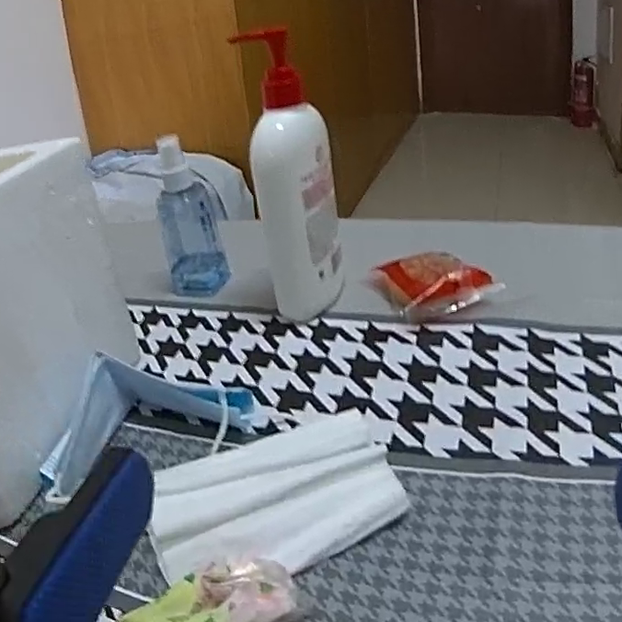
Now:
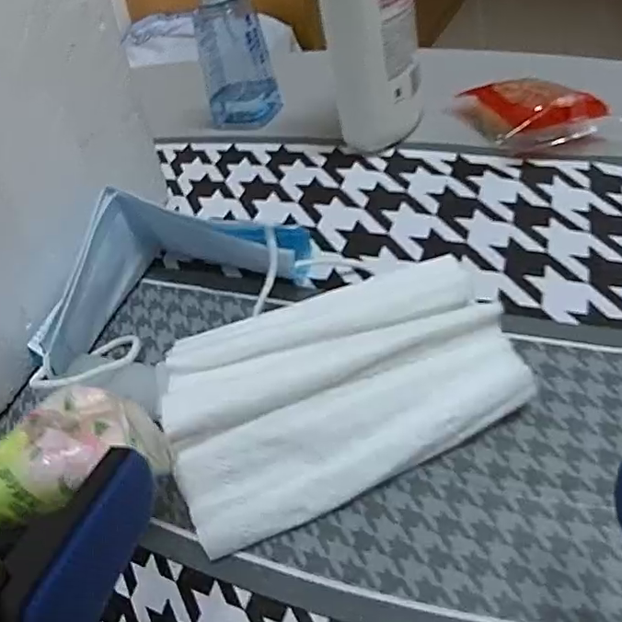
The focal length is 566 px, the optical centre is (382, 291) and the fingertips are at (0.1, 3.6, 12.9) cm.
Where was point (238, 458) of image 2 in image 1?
[206, 553]
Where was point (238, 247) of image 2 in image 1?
[198, 403]
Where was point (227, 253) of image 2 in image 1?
[189, 406]
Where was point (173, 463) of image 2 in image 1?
[160, 557]
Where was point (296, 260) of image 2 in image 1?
[242, 414]
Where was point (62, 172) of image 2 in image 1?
[61, 336]
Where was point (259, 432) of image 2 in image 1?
[220, 536]
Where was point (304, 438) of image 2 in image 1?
[253, 538]
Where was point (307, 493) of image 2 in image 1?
[254, 576]
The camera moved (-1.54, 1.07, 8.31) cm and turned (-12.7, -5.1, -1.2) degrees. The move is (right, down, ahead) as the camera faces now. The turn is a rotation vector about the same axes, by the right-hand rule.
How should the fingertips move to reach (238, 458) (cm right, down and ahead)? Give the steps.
Same point in image 1: (206, 553)
Lens distortion: too large to triangulate
Estimated depth ≈ 16.3 cm
Right of the camera ≈ -4.4 cm
Down from the camera ≈ 5.1 cm
From the fingertips = (right, down, depth) − fingertips = (-4.4, 5.1, 16.3) − (0.1, 3.6, 12.9) = (-4.5, 1.5, 3.4) cm
If I closed now, would that point be between the fingertips? no
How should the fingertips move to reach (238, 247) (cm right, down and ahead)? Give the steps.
Same point in image 1: (198, 403)
Lens distortion: too large to triangulate
Estimated depth ≈ 22.6 cm
Right of the camera ≈ -5.9 cm
Down from the camera ≈ -1.8 cm
From the fingertips = (right, down, depth) − fingertips = (-5.9, -1.8, 22.6) − (0.1, 3.6, 12.9) = (-6.0, -5.4, 9.7) cm
If I closed now, would that point be between the fingertips? no
